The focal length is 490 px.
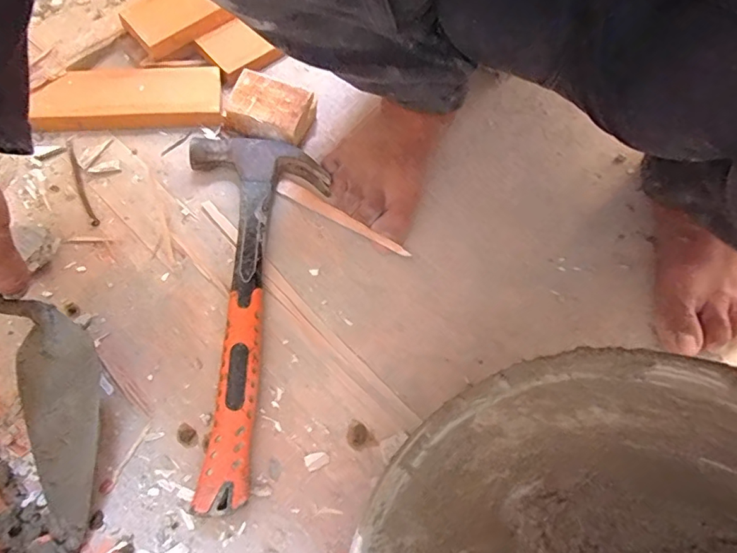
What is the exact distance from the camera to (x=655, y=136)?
0.298 meters

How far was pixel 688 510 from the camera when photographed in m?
0.298

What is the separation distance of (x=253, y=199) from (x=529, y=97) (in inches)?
12.05

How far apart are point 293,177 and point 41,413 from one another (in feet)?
0.912

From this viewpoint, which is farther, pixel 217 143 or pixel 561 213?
pixel 561 213

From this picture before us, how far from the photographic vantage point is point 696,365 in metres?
0.218

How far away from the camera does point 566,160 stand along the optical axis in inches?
19.53

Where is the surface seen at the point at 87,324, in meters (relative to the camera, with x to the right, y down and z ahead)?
(-0.228, 0.039, 0.376)

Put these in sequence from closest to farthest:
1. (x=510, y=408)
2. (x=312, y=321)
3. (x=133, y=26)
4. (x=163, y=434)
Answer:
(x=510, y=408) → (x=163, y=434) → (x=312, y=321) → (x=133, y=26)

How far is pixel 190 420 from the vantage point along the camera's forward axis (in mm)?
360

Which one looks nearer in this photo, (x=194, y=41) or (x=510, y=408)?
(x=510, y=408)

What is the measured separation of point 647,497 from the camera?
0.987 feet

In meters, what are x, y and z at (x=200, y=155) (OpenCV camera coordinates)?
(-0.150, -0.108, 0.423)

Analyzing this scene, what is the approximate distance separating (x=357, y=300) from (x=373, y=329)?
0.093 ft

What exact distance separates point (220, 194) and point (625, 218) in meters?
0.374

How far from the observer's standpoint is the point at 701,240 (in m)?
0.423

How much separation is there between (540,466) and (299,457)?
0.540 feet

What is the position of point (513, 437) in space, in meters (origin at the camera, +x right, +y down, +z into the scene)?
(0.083, 0.093, 0.293)

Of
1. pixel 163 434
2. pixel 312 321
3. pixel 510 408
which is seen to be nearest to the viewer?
pixel 510 408

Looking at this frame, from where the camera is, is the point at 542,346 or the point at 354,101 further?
the point at 354,101

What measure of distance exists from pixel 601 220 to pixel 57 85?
52.7 centimetres

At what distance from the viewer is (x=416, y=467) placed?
0.951 feet

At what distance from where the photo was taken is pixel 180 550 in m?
0.327
